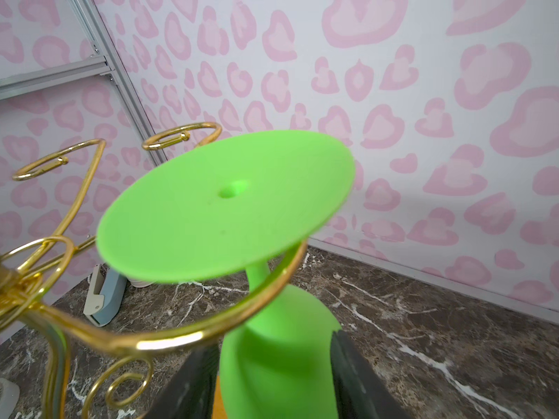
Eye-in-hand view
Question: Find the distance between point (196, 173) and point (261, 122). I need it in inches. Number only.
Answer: 15.6

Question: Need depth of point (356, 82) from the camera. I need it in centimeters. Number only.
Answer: 33.8

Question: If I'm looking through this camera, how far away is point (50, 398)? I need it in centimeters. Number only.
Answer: 10.9

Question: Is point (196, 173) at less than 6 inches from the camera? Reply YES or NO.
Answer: YES.

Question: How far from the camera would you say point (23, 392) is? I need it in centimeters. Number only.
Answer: 38.1

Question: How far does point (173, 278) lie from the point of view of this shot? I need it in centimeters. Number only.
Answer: 4.6

